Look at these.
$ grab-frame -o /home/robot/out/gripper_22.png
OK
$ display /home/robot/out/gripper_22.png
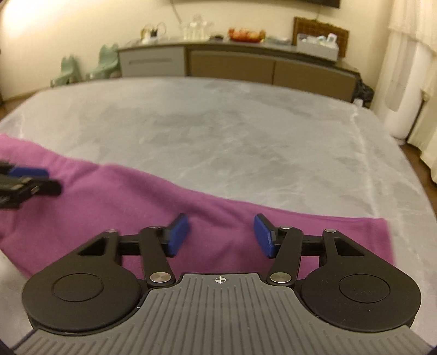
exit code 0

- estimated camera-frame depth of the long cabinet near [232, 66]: 108.1 centimeters
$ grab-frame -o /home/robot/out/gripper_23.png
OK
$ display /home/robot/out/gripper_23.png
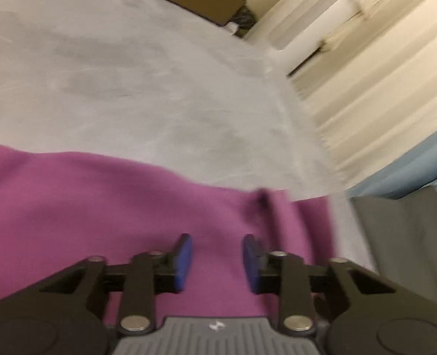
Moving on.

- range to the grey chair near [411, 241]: 83.1 centimeters
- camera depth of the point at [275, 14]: 133.7 centimeters
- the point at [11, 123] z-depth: 12.8 centimeters
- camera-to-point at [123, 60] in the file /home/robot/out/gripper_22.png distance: 120.0 centimeters
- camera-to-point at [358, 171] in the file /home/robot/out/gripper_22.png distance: 21.9 centimeters
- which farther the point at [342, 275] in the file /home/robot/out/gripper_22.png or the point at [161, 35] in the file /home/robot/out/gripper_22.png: The point at [161, 35] in the file /home/robot/out/gripper_22.png
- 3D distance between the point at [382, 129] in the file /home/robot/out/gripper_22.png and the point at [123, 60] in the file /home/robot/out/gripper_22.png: 158.1 centimeters
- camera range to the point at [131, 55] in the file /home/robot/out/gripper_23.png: 23.4 centimeters
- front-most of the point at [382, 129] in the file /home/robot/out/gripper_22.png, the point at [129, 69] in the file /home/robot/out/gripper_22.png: The point at [382, 129] in the file /home/robot/out/gripper_22.png
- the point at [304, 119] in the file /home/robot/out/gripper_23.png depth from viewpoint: 42.7 centimeters
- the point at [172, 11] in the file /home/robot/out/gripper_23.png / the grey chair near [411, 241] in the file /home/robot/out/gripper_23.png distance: 104.8 centimeters
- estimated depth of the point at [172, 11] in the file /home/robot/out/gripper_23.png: 33.9 centimeters
